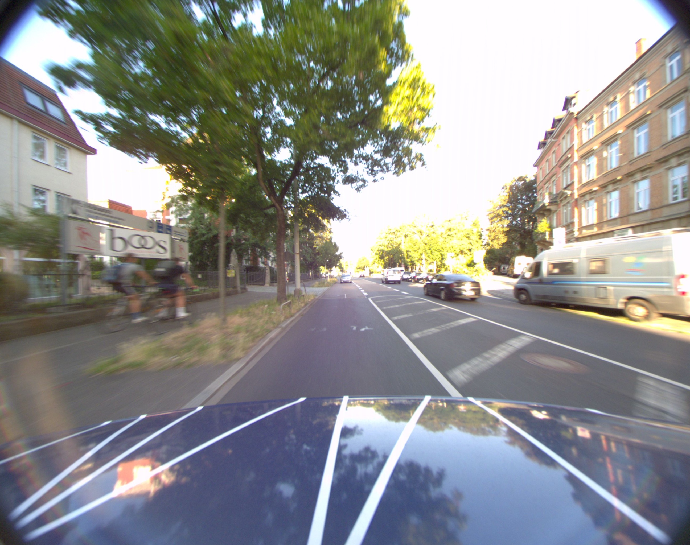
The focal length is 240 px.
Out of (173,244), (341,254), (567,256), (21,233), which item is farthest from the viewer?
(341,254)

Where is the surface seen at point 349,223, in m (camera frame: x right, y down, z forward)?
(0.16, -2.63, 12.32)

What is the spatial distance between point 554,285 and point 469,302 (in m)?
3.29

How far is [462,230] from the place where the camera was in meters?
40.3

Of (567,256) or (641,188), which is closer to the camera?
(567,256)

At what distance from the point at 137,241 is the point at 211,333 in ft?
20.4

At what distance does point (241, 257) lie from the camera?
26004 mm

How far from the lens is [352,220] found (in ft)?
42.9

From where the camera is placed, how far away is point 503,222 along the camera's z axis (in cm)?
3991

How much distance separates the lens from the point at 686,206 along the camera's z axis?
14.3m

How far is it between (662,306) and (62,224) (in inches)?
689

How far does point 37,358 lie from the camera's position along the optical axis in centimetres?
429

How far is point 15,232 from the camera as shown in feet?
24.4

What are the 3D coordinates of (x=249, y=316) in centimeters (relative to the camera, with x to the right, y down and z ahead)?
(-329, 141, 824)

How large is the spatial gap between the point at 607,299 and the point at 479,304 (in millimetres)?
4159

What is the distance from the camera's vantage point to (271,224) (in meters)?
12.5

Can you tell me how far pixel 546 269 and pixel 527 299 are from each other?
5.50ft

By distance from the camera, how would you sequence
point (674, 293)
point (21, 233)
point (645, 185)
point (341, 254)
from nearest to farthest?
1. point (674, 293)
2. point (21, 233)
3. point (645, 185)
4. point (341, 254)

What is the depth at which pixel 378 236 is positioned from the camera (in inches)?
2614

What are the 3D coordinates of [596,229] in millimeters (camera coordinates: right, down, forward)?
(21624, -3926, 20927)

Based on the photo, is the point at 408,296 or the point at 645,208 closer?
the point at 408,296

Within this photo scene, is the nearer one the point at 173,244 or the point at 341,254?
the point at 173,244

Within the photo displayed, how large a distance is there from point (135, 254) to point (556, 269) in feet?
53.2
